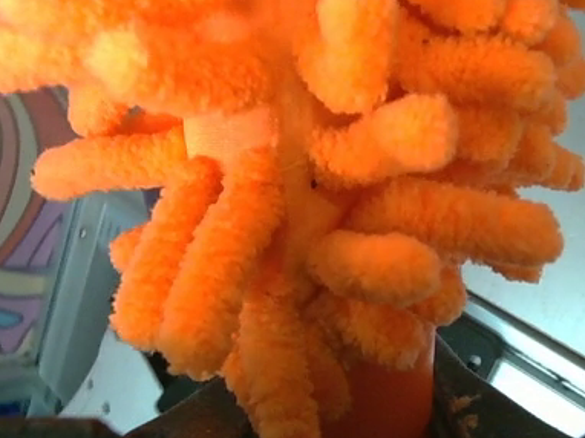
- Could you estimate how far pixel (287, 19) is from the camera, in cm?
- 7.3 centimeters.
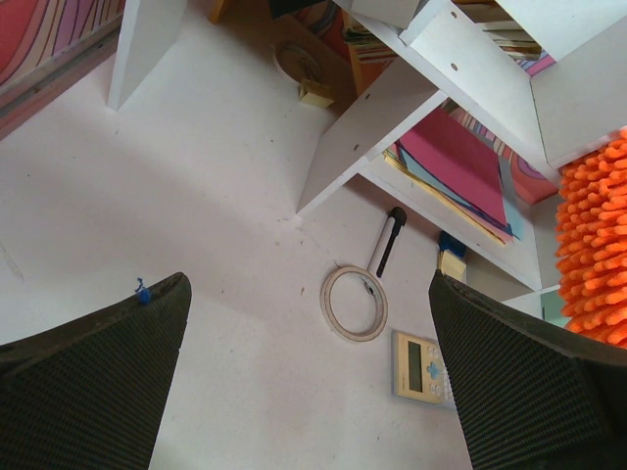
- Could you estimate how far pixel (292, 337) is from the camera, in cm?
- 42.0 centimeters.
